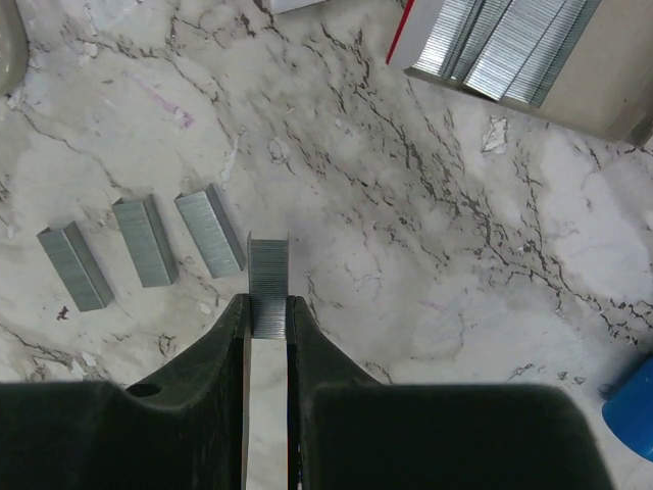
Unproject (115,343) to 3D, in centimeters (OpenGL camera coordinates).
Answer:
(-9.4, -4.4, -19.0)

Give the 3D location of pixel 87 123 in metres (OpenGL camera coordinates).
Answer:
(-0.082, 0.042, -0.144)

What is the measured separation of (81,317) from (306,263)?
0.103 metres

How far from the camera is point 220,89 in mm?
138

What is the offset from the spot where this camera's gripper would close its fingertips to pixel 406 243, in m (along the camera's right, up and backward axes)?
(0.046, 0.020, -0.014)

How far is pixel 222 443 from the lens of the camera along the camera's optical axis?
66mm

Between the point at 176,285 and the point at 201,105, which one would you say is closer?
the point at 201,105

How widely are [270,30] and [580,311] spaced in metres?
0.149

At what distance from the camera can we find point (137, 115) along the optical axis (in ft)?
0.468

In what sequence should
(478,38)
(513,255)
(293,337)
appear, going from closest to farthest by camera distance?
(293,337) < (478,38) < (513,255)

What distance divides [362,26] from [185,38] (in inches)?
2.11

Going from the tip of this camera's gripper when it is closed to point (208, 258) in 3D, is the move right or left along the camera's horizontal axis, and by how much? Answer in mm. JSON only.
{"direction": "left", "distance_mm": 27}

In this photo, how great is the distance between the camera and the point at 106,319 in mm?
184

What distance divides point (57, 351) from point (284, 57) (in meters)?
0.165

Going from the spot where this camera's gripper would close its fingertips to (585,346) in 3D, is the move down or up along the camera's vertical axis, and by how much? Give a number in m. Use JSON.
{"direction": "down", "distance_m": 0.020}

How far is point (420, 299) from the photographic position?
0.567 feet

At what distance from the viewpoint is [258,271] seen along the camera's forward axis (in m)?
0.143

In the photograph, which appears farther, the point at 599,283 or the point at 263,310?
the point at 599,283

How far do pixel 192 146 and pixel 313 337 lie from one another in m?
0.082

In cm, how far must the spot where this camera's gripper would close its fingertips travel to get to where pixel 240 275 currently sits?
2.9

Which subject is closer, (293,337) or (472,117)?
(293,337)

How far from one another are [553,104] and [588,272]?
0.208ft

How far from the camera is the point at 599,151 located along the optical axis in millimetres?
145

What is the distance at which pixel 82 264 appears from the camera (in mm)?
164

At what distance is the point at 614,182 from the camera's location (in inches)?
5.88

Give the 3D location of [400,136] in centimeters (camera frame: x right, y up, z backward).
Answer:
(2.3, 3.5, -14.4)

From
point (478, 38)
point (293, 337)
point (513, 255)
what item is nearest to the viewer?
point (293, 337)
